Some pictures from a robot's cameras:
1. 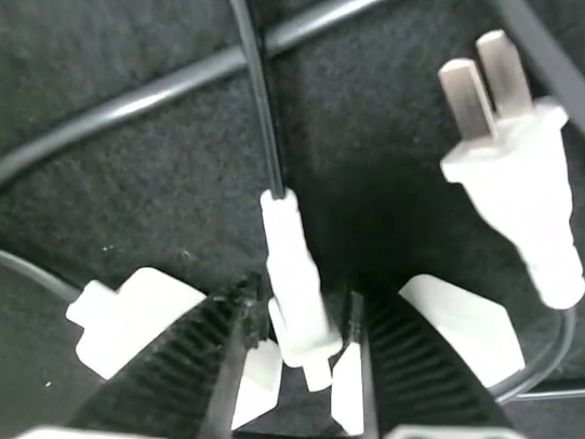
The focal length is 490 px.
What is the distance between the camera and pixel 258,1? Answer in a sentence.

Pixel 258,1 is at a depth of 8.5cm.

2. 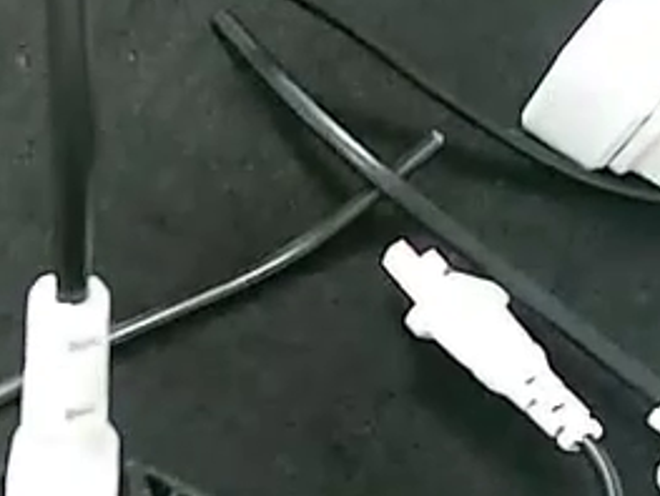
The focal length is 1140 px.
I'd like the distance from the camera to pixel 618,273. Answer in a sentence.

From the viewpoint of this photo, pixel 618,273 is 24.8cm away.

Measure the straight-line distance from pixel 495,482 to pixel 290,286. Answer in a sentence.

The direct distance between pixel 495,482 and pixel 290,286 works out to 5.7cm.

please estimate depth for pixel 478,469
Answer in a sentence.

Pixel 478,469 sits 22.9cm from the camera.

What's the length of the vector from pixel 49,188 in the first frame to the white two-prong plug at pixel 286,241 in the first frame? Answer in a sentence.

The real-world distance between pixel 49,188 in the first frame and the white two-prong plug at pixel 286,241 in the first frame is approximately 5.6cm.

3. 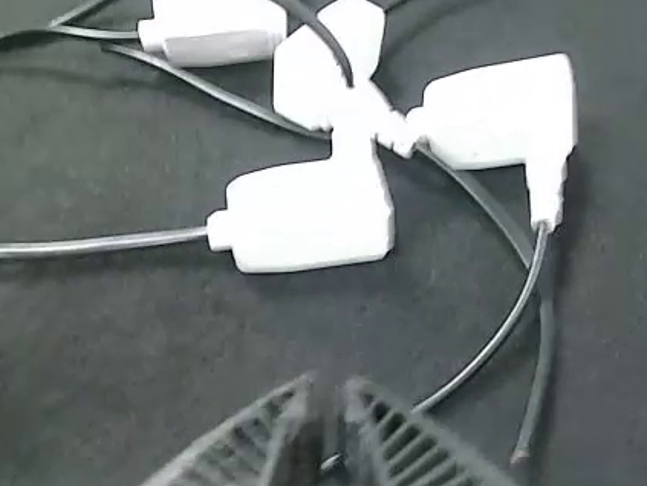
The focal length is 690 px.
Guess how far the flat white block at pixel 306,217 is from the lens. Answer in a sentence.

Relative to the camera, the flat white block at pixel 306,217 sits at a depth of 20.7cm.

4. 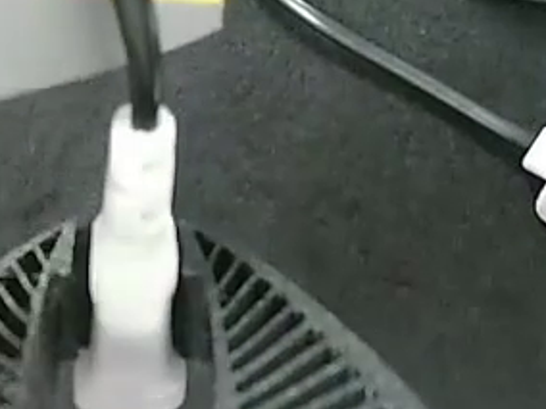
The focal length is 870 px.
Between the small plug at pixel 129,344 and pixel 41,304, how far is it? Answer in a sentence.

The distance of pixel 41,304 from the small plug at pixel 129,344 is about 1.7cm.

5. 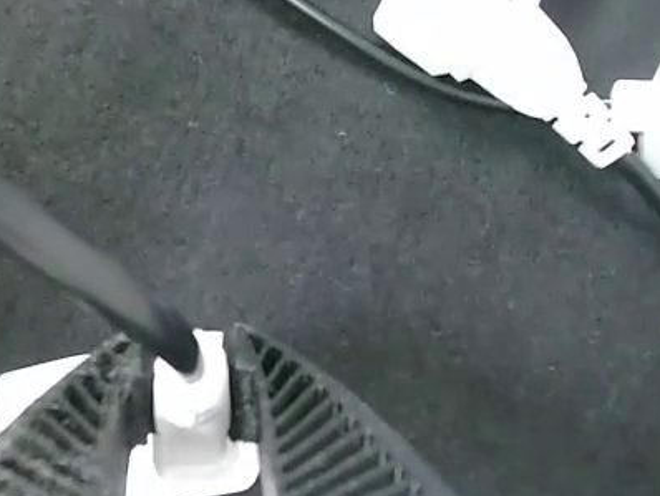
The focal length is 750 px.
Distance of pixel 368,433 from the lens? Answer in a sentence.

The distance between the camera and pixel 368,433 comes out to 10.2cm.

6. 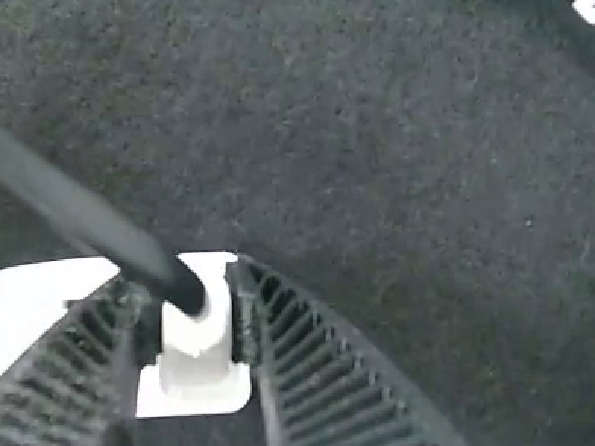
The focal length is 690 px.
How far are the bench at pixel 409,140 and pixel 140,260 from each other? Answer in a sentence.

Measured in 3D, the distance from the bench at pixel 409,140 to pixel 140,260 is 7.2cm.

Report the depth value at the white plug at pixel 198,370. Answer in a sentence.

The image puts the white plug at pixel 198,370 at a depth of 12.2cm.

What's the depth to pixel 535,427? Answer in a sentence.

From the lens, pixel 535,427 is about 14.6cm away.

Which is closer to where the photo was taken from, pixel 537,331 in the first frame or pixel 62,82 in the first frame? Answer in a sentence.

Between pixel 537,331 in the first frame and pixel 62,82 in the first frame, the lens is nearest to pixel 62,82 in the first frame.

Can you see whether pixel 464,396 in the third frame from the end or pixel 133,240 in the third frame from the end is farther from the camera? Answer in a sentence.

When pixel 464,396 in the third frame from the end and pixel 133,240 in the third frame from the end are compared by camera distance, the farther is pixel 464,396 in the third frame from the end.

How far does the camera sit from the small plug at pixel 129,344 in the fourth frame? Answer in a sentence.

The small plug at pixel 129,344 in the fourth frame lies at roughly 12.3cm from the camera.

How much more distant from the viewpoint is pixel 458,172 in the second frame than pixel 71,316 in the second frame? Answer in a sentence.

From the camera, pixel 458,172 in the second frame is more distant than pixel 71,316 in the second frame by 12.5cm.

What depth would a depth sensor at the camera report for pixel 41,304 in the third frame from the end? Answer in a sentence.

From the lens, pixel 41,304 in the third frame from the end is about 11.0cm away.

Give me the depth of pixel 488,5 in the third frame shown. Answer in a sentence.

The camera is separated from pixel 488,5 in the third frame shown by 27.4cm.

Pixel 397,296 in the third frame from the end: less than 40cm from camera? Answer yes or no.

yes

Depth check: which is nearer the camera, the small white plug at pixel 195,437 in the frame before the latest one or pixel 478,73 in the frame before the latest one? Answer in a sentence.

Between the small white plug at pixel 195,437 in the frame before the latest one and pixel 478,73 in the frame before the latest one, the one that comes first in depth is the small white plug at pixel 195,437 in the frame before the latest one.

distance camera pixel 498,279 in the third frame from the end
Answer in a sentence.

Pixel 498,279 in the third frame from the end is at a depth of 21.4cm.

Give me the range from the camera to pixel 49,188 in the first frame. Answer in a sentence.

The camera depth at pixel 49,188 in the first frame is 11.3cm.

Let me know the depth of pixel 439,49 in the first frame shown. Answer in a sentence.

The distance from the camera to pixel 439,49 in the first frame shown is 8.7cm.

